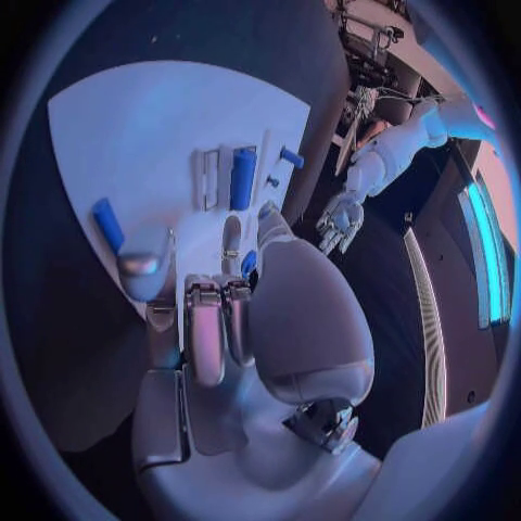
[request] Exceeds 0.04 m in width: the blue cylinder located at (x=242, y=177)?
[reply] Nope.
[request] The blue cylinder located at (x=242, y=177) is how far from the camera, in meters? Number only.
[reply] 0.158
